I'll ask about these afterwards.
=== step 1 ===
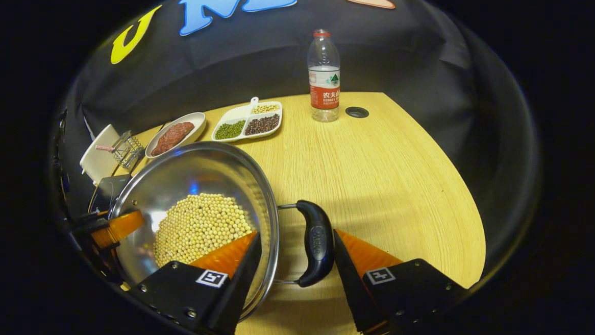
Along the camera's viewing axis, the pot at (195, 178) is 210 mm out.
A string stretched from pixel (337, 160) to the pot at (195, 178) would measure 216 mm.
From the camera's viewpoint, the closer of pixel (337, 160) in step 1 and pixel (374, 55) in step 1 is pixel (337, 160) in step 1.
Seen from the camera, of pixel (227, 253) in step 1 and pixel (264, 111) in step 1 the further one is pixel (264, 111) in step 1.
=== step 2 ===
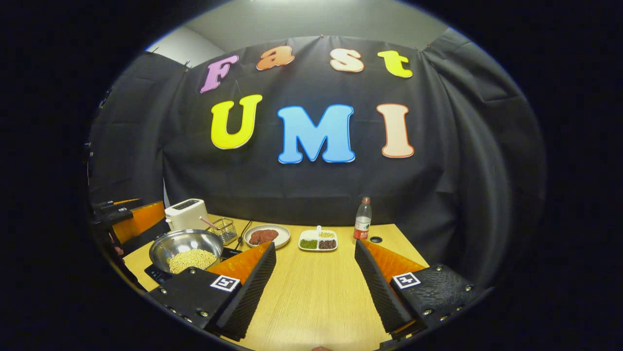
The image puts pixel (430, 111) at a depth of 589 mm.
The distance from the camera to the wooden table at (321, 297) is 303 mm.
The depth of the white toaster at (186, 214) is 512 mm.
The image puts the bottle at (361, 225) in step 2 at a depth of 542 mm.
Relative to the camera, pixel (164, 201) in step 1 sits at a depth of 196 mm.
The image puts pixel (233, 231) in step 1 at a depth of 168 mm.
